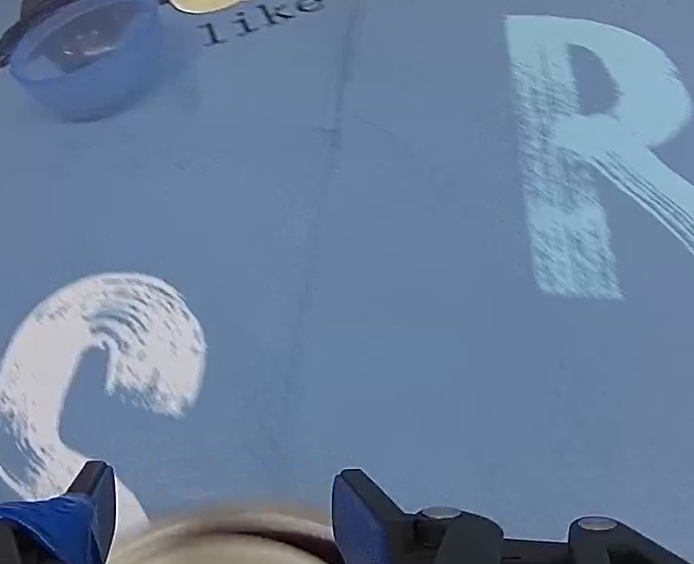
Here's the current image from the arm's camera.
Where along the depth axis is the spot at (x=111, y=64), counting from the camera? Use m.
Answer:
0.367 meters
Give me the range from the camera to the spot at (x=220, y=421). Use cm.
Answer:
26.1 centimeters
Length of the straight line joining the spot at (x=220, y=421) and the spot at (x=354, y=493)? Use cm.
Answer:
15.3 centimeters
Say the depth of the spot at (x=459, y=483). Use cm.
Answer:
23.1 centimeters
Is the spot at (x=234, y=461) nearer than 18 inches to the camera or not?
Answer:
yes
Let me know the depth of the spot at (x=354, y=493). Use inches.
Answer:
4.6 inches
